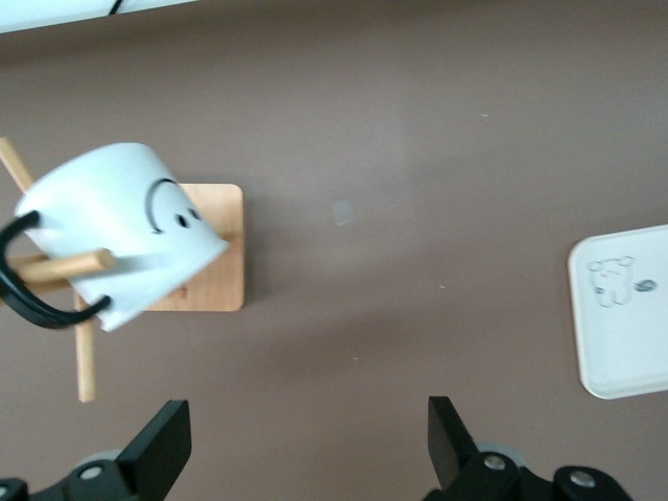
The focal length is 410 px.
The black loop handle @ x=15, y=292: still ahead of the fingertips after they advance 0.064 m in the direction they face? No
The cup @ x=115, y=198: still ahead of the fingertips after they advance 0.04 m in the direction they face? Yes
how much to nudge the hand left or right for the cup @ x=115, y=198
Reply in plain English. Lining my fingers up with the cup @ x=115, y=198 takes a sideways move of 11.7 cm left.
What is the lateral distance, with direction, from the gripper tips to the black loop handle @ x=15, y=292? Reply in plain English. Lining my fingers up with the black loop handle @ x=15, y=292 takes a sideways move of 14.5 cm left.
